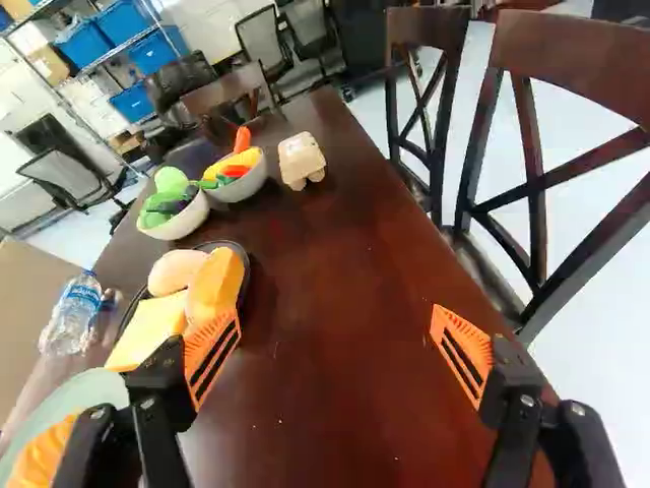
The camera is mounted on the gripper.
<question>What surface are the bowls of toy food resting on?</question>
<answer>A dark brown wooden table</answer>
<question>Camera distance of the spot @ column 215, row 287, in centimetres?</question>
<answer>approx. 34.9 centimetres</answer>
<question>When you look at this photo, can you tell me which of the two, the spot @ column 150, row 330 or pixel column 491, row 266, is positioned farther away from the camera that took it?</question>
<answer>pixel column 491, row 266</answer>
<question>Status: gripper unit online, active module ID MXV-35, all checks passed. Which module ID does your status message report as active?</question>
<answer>The active module ID is MXV-35.</answer>
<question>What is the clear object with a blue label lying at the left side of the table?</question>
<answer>It is a plastic water bottle.</answer>
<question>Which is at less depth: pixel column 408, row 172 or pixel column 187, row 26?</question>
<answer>pixel column 408, row 172</answer>
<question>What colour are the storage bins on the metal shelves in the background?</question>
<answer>The storage bins are blue.</answer>
